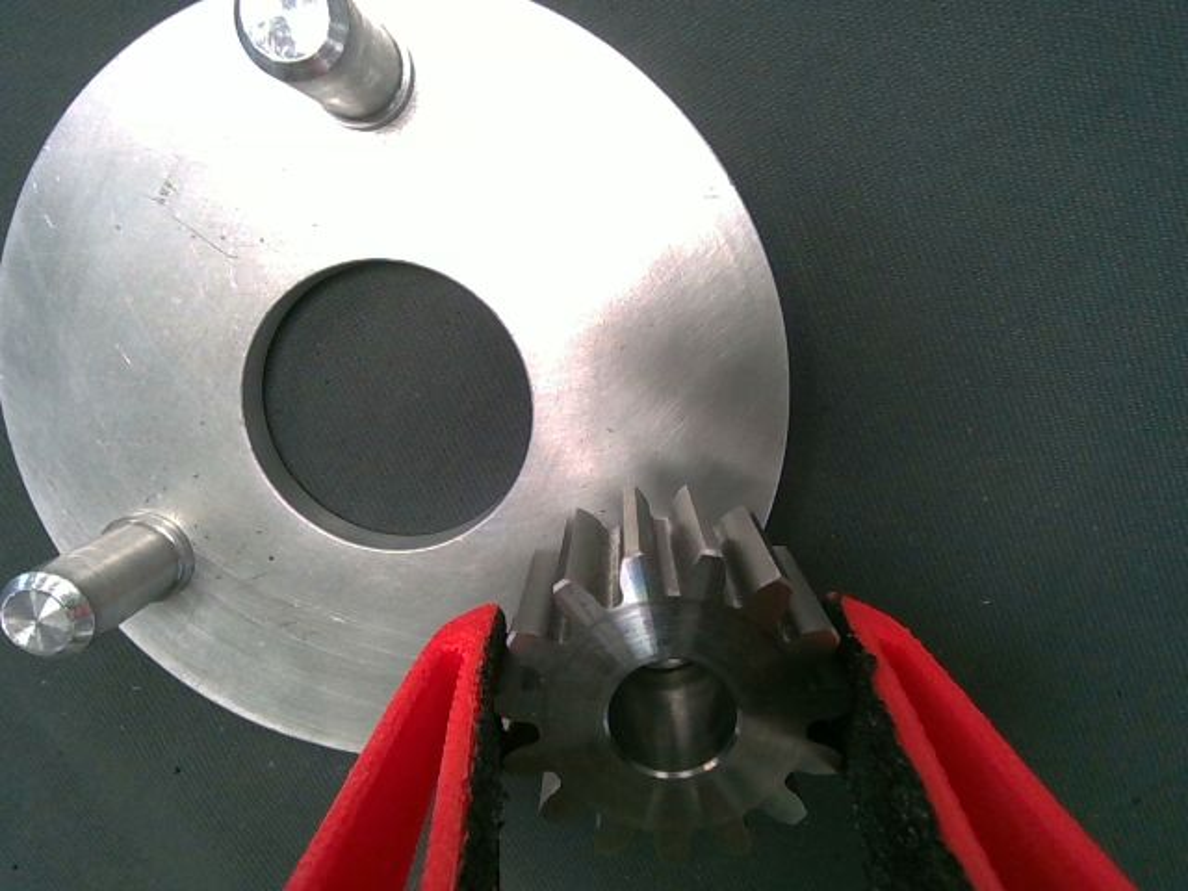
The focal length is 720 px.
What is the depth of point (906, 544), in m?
0.132
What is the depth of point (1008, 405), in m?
0.126
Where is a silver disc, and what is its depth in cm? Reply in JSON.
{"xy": [539, 177], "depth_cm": 11.2}
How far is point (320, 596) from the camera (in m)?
0.129
